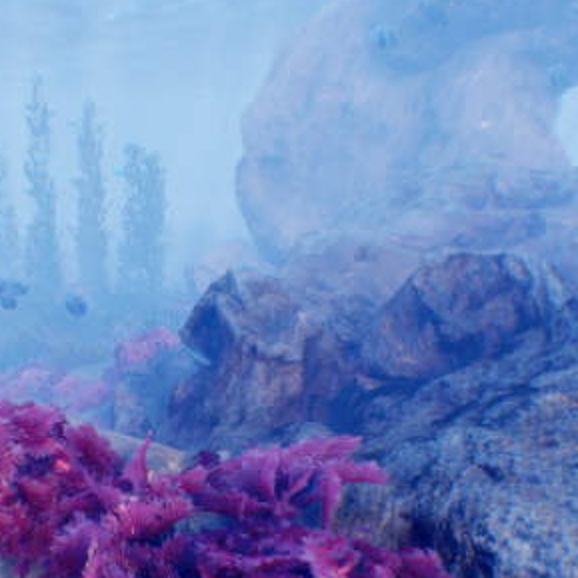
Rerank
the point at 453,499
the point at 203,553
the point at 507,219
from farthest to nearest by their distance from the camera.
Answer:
the point at 507,219
the point at 453,499
the point at 203,553

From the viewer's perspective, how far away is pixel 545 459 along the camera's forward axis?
4.67 m

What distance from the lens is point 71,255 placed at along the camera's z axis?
3591 centimetres

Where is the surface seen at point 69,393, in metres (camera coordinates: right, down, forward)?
(-5.01, 2.36, 13.78)

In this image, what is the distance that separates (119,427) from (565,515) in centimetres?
754

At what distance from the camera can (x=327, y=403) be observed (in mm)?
8030

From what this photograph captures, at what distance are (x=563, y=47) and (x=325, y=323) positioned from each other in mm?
15140

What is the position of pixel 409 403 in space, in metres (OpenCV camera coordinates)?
(1.21, 1.26, 6.99)

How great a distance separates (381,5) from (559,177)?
34.3 ft

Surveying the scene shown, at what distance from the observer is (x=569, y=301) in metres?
7.71

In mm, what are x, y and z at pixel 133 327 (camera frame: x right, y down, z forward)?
(-4526, 1139, 18049)

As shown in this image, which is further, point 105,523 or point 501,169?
point 501,169

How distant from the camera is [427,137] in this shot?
20898 mm

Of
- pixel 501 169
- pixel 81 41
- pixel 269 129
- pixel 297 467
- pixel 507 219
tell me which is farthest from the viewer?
pixel 81 41

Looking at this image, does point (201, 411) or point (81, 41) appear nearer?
point (201, 411)

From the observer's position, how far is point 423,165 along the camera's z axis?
2027cm

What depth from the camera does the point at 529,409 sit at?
558 cm

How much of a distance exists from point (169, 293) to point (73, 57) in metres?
21.4

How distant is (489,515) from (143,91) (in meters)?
54.9

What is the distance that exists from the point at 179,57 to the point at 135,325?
2747 cm

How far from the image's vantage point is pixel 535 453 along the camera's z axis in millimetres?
4731

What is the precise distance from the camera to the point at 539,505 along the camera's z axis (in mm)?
4182

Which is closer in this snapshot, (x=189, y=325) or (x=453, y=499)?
(x=453, y=499)
